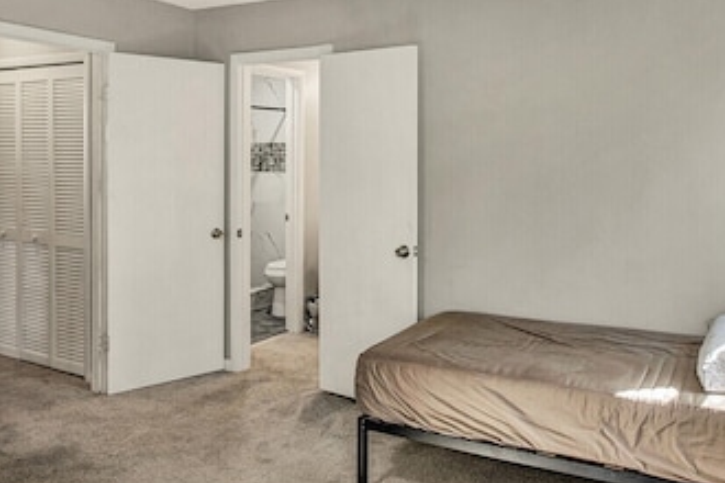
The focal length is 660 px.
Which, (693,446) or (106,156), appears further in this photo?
(106,156)

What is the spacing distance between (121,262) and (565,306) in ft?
8.81

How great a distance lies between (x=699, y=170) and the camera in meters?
3.02

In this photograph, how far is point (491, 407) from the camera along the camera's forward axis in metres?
2.70

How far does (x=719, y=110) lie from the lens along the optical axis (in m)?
2.94

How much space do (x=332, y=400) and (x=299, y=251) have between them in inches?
69.1

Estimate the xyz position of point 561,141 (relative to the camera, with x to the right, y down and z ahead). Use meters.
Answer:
(1.07, -0.54, 3.38)

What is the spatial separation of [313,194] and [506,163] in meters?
2.44

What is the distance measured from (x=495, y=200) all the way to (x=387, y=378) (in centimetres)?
122

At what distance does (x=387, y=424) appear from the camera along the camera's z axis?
3.02 m

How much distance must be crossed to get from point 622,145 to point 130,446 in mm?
2911

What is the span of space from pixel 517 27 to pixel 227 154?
7.29ft

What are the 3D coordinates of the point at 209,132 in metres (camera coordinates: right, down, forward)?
(-1.02, -0.76, 4.60)

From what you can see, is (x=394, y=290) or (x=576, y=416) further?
(x=394, y=290)

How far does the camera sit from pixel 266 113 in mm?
6238

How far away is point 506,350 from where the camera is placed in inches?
119

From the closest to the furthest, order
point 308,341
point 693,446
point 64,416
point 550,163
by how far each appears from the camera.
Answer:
point 693,446, point 550,163, point 64,416, point 308,341

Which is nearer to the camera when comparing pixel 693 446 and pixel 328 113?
pixel 693 446

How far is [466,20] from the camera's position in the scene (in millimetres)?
3617

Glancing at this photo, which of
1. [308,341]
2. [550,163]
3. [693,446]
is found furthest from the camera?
[308,341]

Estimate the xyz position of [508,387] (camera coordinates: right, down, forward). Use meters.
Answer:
(0.59, 0.57, 2.66)

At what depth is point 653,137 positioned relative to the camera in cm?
311

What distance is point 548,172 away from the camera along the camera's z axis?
344cm
